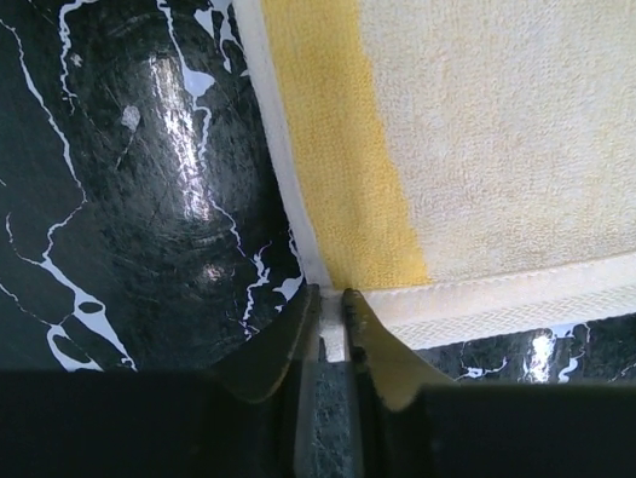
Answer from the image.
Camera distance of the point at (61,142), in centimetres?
Its depth is about 13.2 centimetres.
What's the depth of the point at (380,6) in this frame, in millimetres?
It's 114 millimetres away.
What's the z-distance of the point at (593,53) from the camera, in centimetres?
11.8 centimetres.
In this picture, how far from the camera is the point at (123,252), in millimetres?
I'd estimate 148 millimetres.
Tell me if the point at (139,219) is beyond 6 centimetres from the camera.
Yes
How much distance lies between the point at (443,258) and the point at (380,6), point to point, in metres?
I'd say 0.074 metres.
